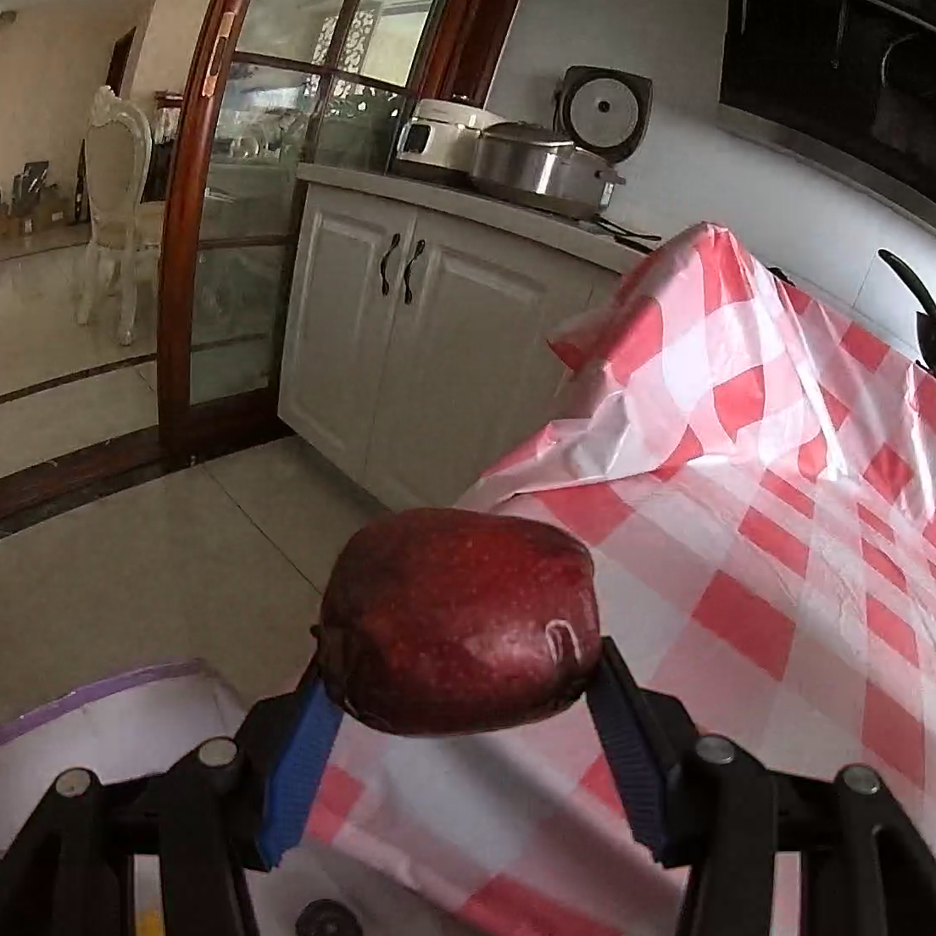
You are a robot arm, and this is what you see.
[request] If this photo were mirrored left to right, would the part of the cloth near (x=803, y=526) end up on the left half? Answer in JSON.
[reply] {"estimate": "yes"}
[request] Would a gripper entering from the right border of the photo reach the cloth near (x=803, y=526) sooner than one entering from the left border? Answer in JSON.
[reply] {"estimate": "yes"}
